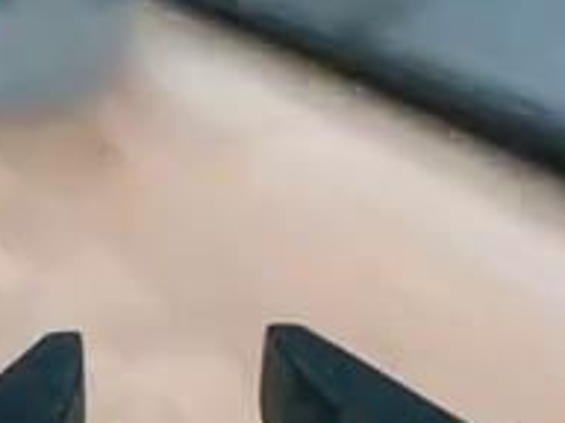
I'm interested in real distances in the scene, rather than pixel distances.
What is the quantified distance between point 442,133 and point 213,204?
4.25 inches

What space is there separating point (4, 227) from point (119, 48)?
181 mm

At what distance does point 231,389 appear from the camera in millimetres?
323

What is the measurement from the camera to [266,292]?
0.363 meters

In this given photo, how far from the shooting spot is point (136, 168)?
445 millimetres

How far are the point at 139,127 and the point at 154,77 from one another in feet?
0.174

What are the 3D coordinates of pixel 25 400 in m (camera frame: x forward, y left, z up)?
(0.081, 0.022, -0.017)

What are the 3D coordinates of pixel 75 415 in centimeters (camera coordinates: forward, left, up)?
(8.4, 1.9, -1.8)

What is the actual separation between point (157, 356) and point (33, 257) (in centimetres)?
8.8

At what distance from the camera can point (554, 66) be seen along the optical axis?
7.513ft

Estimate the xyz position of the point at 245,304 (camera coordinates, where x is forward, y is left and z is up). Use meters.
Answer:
(0.359, 0.015, -0.034)

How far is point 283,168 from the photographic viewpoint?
0.434 m

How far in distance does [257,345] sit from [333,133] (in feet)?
0.474

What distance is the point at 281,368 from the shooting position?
9.8cm

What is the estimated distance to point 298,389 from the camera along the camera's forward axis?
0.093 metres

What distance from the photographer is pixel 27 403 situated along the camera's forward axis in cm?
8.0

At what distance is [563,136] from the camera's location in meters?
0.414

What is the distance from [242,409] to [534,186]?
160 millimetres
